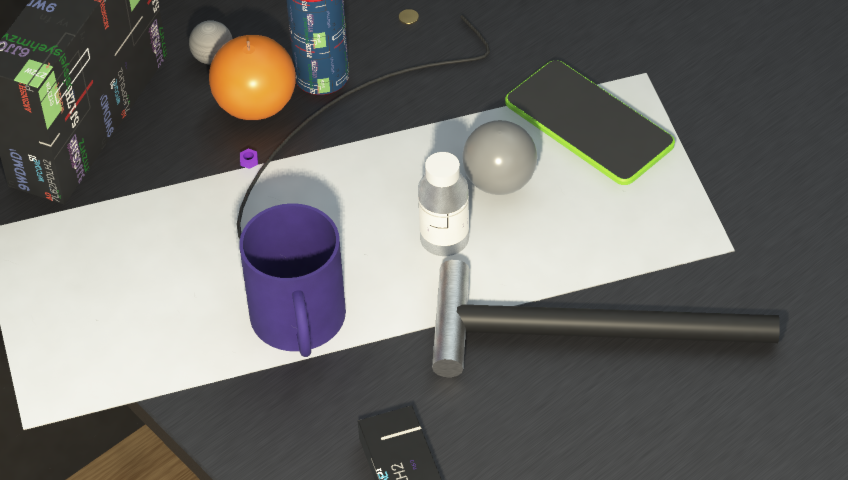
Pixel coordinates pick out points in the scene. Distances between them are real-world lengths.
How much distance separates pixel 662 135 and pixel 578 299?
0.206 metres

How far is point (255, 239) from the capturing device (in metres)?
1.959

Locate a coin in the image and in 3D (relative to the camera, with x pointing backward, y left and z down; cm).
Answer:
(408,16), at (-223.3, 1.5, -22.2)

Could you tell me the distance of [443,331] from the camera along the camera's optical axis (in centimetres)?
195.2

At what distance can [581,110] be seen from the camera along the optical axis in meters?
2.136

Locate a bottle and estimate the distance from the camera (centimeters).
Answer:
(443, 206), 198.4 centimeters

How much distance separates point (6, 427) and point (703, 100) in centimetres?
106.6

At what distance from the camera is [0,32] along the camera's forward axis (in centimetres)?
235.4

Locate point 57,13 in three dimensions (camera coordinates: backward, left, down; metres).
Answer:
(-2.026, 0.330, -0.204)

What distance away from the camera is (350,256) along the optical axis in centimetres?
204.1

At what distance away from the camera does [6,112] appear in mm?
2016

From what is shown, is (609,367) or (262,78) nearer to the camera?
(609,367)

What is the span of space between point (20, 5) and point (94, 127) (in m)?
0.307

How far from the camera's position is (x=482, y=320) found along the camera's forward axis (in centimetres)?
196.2

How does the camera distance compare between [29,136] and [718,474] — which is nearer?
[718,474]

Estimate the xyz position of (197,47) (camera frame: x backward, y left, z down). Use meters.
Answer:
(-2.173, 0.219, -0.186)

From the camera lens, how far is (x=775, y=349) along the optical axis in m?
1.963

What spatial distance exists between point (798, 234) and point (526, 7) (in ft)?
1.255

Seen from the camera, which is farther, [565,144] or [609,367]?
[565,144]
